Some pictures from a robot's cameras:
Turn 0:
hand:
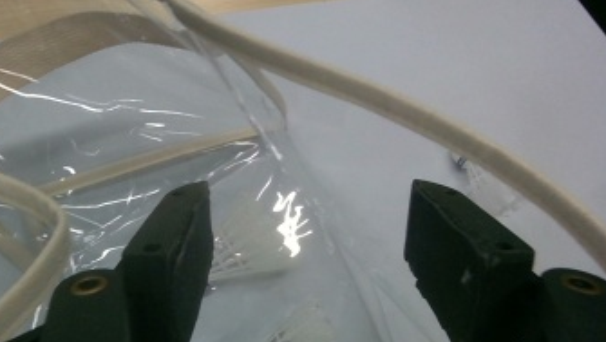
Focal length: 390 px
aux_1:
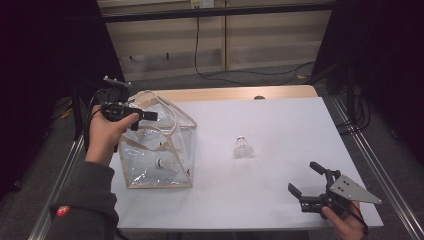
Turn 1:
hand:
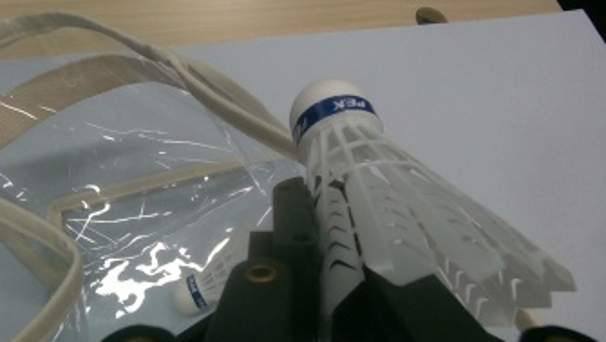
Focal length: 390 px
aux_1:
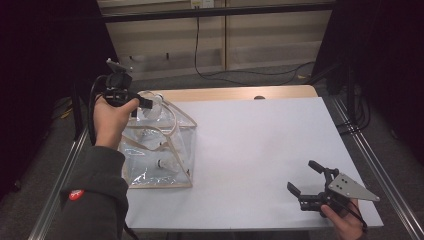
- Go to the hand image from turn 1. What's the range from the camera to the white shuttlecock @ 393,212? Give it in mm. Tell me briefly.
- I'd estimate 86 millimeters.
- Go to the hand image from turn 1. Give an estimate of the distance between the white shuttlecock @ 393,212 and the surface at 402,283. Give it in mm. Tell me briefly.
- My estimate is 20 millimeters.
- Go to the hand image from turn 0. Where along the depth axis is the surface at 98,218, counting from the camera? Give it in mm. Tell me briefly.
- Approximately 264 millimeters.
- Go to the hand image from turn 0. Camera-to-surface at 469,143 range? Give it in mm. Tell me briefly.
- That's 135 millimeters.
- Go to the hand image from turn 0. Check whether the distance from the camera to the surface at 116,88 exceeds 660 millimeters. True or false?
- False.
